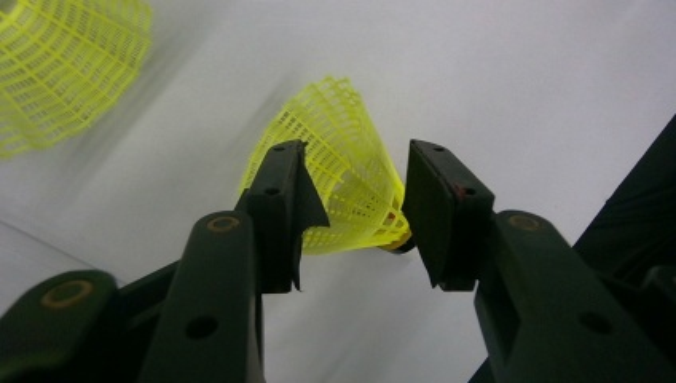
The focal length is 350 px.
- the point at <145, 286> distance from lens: 6.8 cm
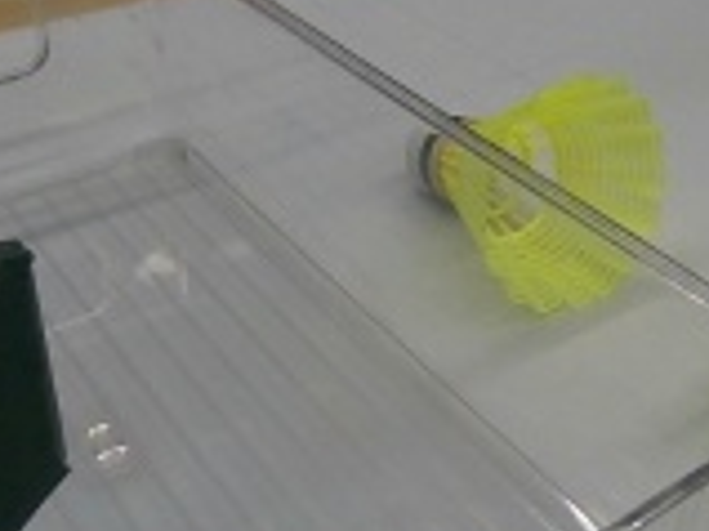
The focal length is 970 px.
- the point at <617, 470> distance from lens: 22.3 cm
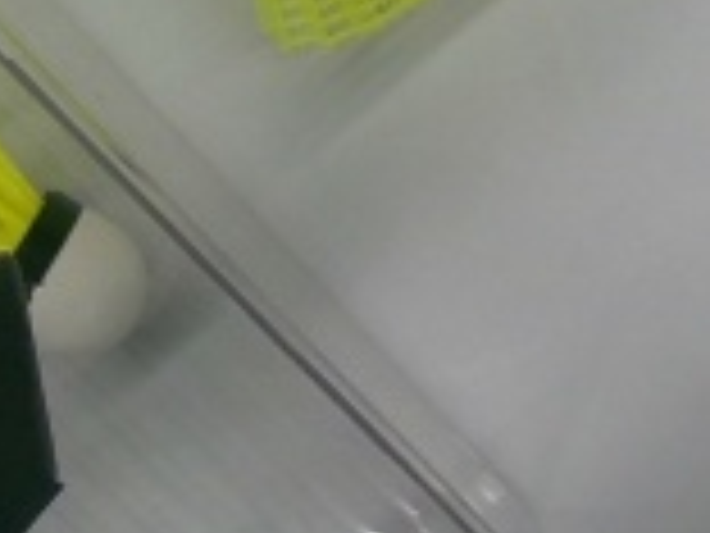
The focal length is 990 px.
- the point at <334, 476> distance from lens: 20.9 cm
